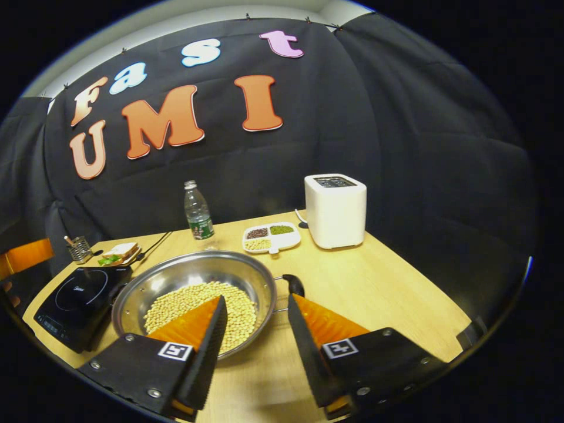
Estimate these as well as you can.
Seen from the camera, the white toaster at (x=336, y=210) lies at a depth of 41.2 cm.
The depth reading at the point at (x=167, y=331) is 7.4 cm.
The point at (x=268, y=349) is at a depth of 19.4 cm.
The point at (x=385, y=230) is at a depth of 90.8 cm.
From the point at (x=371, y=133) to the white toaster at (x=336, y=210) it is 64.6 cm.
